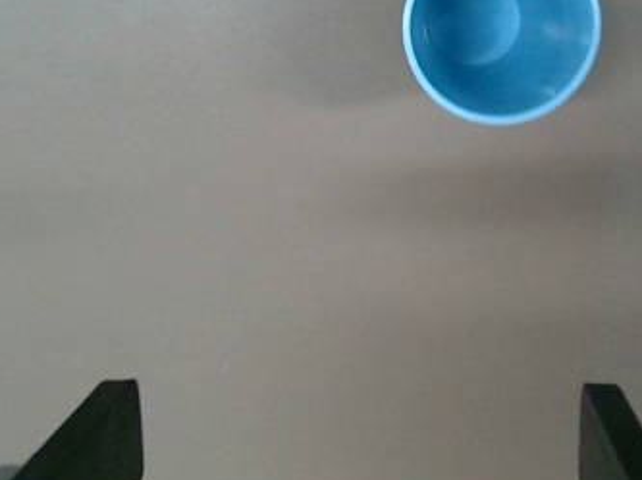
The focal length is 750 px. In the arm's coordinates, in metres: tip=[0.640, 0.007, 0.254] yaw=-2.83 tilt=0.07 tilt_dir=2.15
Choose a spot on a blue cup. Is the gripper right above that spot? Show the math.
Blue cup: at (502, 26)
Spot straight below the gripper: (380, 191)
Offset right in the picture ≈ 0.065 m
Offset up in the picture ≈ 0.088 m
Picture right, in the arm's axes = (cos(yaw), sin(yaw)) = (cos(-2.83), sin(-2.83)) = (-0.952, -0.307)
Picture up, in the arm's axes = (-sin(yaw), cos(yaw)) = (0.307, -0.952)
Move = offset right × picture right + offset up × picture up = 0.065 × (-0.952, -0.307) + 0.088 × (0.307, -0.952) = (-0.035, -0.104) m
Target = tip + move = (0.640, 0.007) + (-0.035, -0.104) = (0.605, -0.097) m
Length of the move = √((-0.035)² + (-0.104)²) = 0.110 m
Lined up (within 0.02 m)? 0.110 ≥ 0.02, so no
